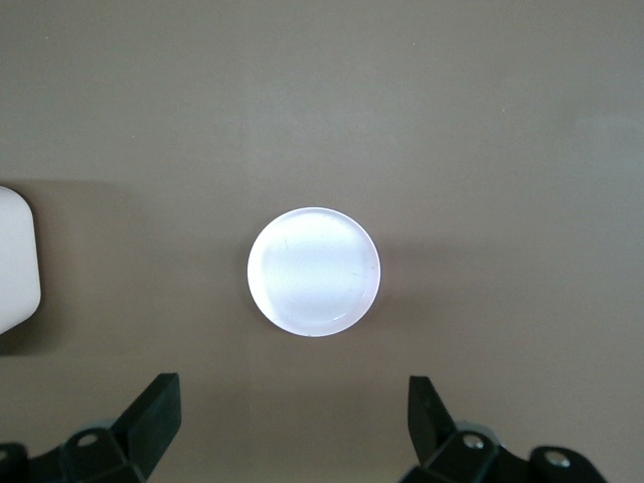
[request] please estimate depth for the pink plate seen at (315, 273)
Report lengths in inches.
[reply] 22.1
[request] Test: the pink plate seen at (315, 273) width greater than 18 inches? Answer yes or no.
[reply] No
